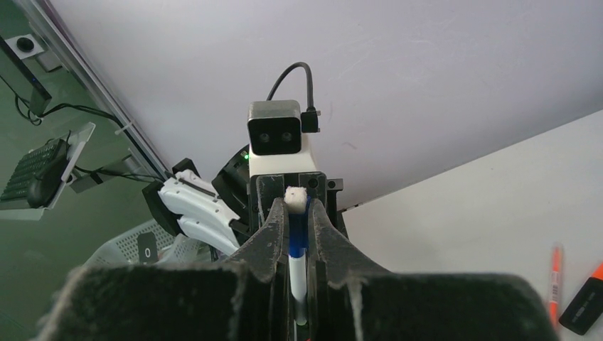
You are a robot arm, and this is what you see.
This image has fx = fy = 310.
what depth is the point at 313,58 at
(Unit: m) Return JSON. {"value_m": 0.609}
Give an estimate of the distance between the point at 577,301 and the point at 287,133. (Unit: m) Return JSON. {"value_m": 0.402}
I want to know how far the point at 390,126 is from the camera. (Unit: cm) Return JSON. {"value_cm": 68.6}
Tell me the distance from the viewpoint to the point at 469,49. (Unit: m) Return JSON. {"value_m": 0.613}
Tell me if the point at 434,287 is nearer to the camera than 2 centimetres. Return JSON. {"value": false}
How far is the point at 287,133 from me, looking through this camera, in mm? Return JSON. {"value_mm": 244}
